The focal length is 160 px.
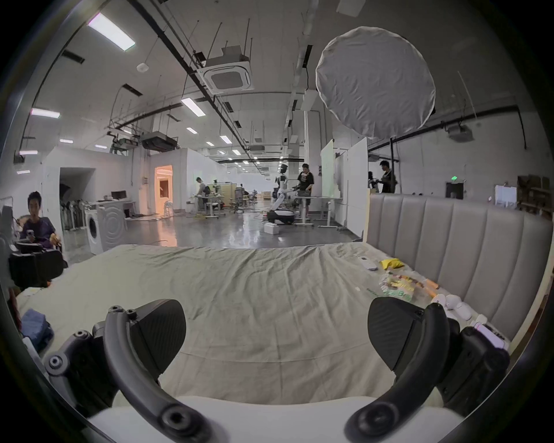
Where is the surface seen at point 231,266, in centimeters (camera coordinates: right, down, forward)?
(-22.2, 21.6, 76.0)

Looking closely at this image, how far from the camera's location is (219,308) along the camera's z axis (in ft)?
1.453

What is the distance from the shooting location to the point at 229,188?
6673mm

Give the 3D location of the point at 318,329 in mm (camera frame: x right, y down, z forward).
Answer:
(109, 287, 367)

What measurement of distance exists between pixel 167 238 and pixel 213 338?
11.438ft

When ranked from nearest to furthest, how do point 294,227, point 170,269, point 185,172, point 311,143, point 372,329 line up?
1. point 372,329
2. point 170,269
3. point 294,227
4. point 311,143
5. point 185,172

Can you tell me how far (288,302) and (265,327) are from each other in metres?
0.132

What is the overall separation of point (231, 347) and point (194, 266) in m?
0.524

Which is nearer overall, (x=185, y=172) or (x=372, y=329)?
(x=372, y=329)

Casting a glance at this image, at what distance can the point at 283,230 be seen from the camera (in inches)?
143.74

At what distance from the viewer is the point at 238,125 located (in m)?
6.775

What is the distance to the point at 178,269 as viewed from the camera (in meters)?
0.670

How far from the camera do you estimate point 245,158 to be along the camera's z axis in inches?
286.68

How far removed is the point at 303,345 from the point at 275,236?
9.368 ft

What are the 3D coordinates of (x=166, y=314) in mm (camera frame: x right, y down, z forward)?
(-59, 49, 65)

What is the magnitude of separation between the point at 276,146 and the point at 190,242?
6202mm

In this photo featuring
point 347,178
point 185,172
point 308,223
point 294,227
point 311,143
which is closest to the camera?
point 347,178

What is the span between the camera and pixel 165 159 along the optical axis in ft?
19.393

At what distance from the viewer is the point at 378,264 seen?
2.323 feet

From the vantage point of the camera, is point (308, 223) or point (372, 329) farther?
point (308, 223)

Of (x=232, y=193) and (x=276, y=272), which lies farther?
(x=232, y=193)

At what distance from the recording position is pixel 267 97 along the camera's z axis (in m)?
5.392

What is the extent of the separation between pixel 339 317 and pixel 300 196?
378.9cm
